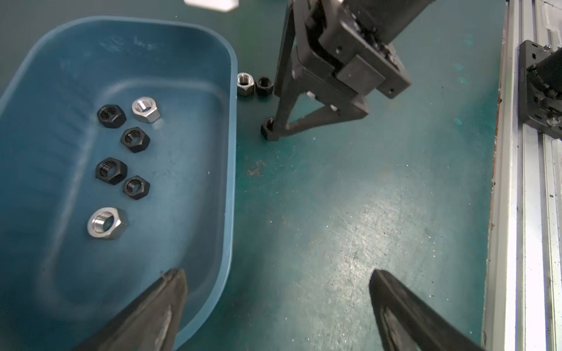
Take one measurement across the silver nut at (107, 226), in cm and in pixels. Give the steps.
Physical size ~ 2.4 cm
Edge pixels: (107, 238), (108, 207)
Apparent size = sqrt((108 - 107)**2 + (238 - 207)**2) = 31 px
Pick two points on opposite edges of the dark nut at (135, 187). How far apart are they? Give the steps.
Physical size ~ 2.2 cm
Edge pixels: (125, 181), (146, 194)
Apparent size = sqrt((146 - 125)**2 + (194 - 181)**2) = 25 px
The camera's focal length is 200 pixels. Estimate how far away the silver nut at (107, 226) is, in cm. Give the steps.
Distance from the camera = focal length * physical size / apparent size = 200 * 2.4 / 31 = 15.5 cm
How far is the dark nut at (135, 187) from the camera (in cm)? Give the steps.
Distance from the camera = focal length * physical size / apparent size = 200 * 2.2 / 25 = 17.6 cm
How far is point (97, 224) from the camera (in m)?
0.165
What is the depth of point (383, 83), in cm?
12.6
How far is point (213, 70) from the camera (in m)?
0.219
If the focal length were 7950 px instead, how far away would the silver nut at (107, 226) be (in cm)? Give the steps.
Distance from the camera = focal length * physical size / apparent size = 7950 * 2.4 / 31 = 615.5 cm
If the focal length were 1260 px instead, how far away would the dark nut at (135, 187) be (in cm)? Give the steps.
Distance from the camera = focal length * physical size / apparent size = 1260 * 2.2 / 25 = 110.9 cm
